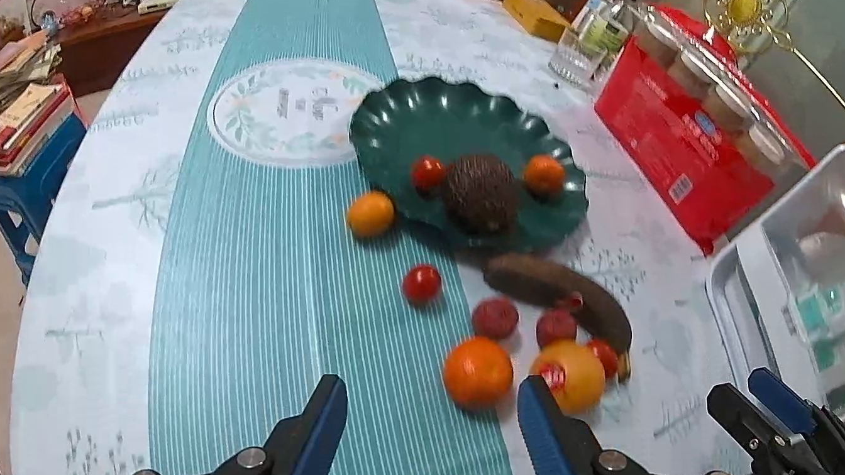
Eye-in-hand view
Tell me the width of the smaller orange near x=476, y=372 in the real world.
About 1.8 inches
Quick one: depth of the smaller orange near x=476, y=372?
About 9.0 inches
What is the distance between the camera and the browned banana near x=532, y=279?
About 11.3 inches
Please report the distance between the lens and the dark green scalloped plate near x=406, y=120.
About 14.6 inches
